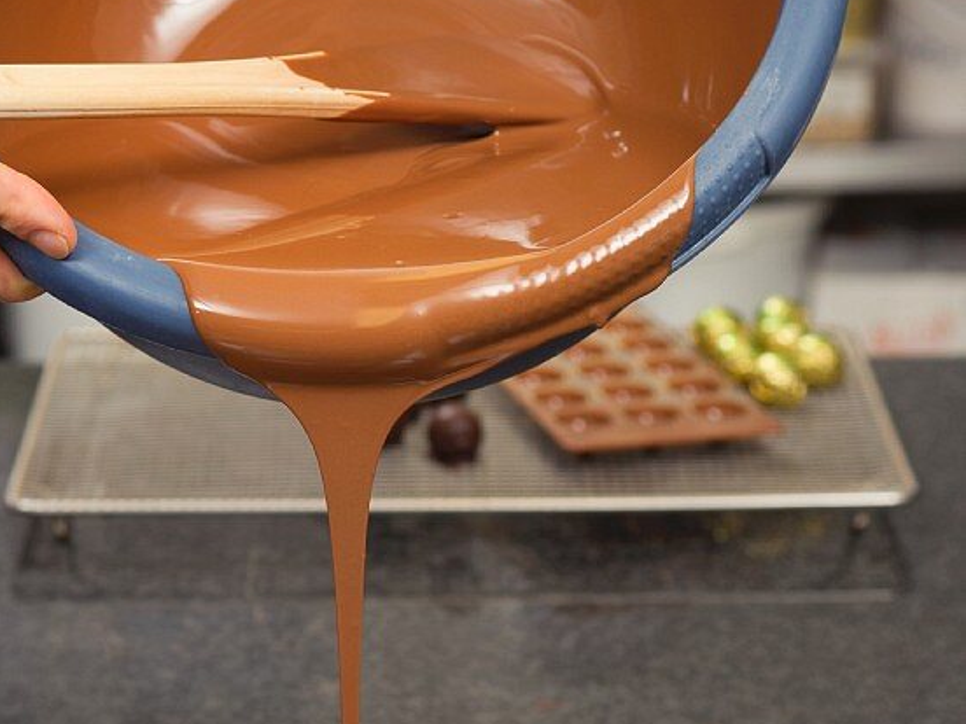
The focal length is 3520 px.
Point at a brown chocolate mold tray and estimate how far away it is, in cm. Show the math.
Position in the image: (636, 394)
Edge pixels: (504, 385), (777, 424)
Size in pixels = √((777 − 504)² + (424 − 385)²) = 276 px
Real size ≈ 13.6 cm
Distance = focal length × real size ÷ size in pixels = 3520 × 13.6 ÷ 276 = 173.4 cm
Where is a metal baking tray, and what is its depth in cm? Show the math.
Position in the image: (268, 459)
Edge pixels: (21, 445), (907, 467)
Size in pixels = √((907 − 21)² + (467 − 445)²) = 886 px
Real size ≈ 42.7 cm
Distance = focal length × real size ÷ size in pixels = 3520 × 42.7 ÷ 886 = 169.6 cm
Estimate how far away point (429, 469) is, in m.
1.684
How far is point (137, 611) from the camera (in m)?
1.624
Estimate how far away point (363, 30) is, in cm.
135.9
